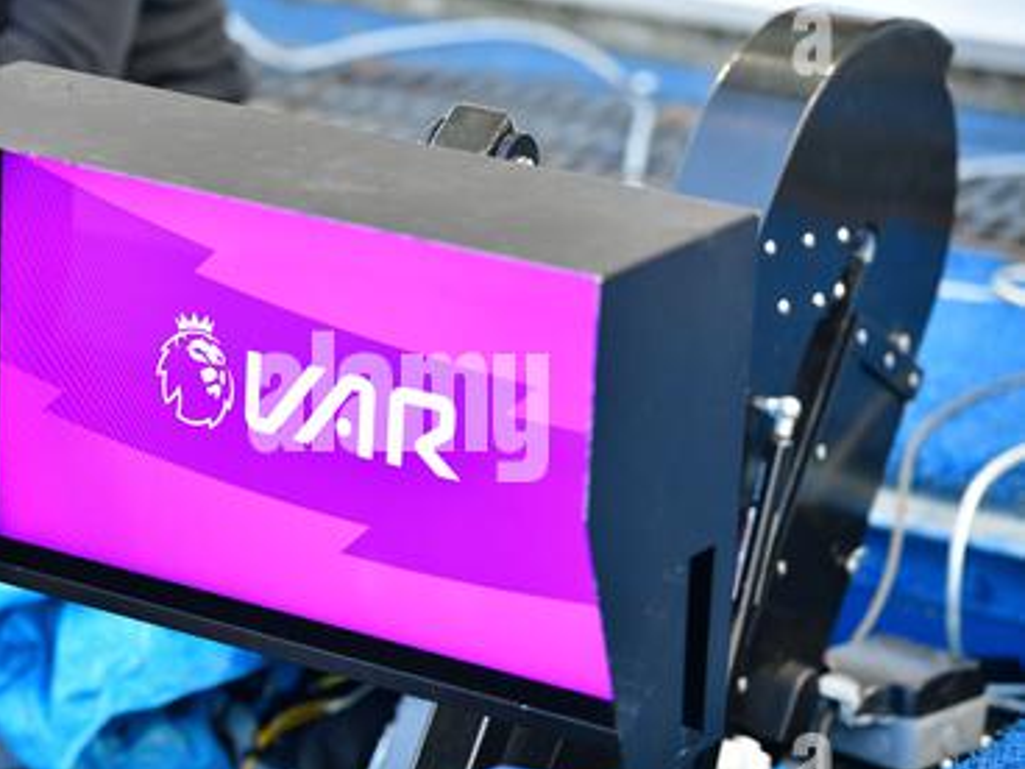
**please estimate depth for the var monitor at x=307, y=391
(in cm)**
about 232.3 cm

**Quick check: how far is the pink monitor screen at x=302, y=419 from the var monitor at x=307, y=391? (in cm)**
about 2.4 cm

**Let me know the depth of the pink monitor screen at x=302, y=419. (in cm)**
about 233.7 cm

